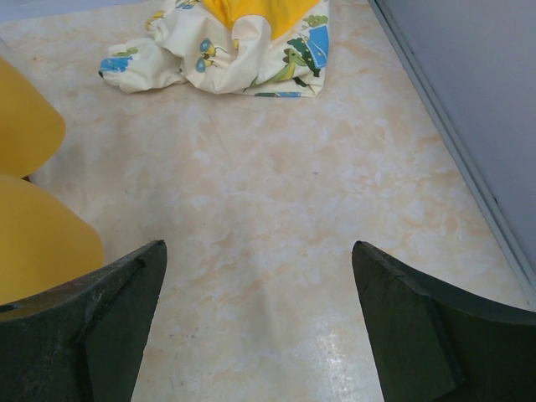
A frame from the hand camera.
the cloth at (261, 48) distance from fingertips: 29.9 cm
